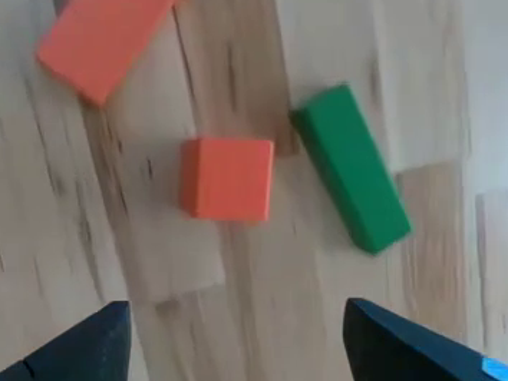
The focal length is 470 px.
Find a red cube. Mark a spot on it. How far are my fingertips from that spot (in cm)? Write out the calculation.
Where the fingertips would meet: pixel (245, 318), depth ≈ 10.9 cm
Red cube: pixel (227, 178), depth ≈ 17.4 cm
Forward = object depth - fingertip depth = 17.4 - 10.9 = 6.5 cm
Right of the fingertips ≈ 0.0 cm
Down from the fingertips ≈ -4.1 cm
Straight-line distance = √(forward² + right² + down²) = √(6.5² + 0.0² + (-4.1)²) = 7.7 cm
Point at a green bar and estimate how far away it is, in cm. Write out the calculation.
Position in the image: (352, 166)
Opposite edges: (315, 94), (391, 245)
Size in pixels = √((391 - 315)² + (245 - 94)²) = 169 px
Actual size ≈ 7.7 cm
Depth = focal length × actual size / size in pixels = 470 × 7.7 / 169 = 21.4 cm
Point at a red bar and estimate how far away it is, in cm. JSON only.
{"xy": [108, 33], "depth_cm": 17.0}
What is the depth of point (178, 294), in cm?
21.1
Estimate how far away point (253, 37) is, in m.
0.196
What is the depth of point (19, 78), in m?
0.180
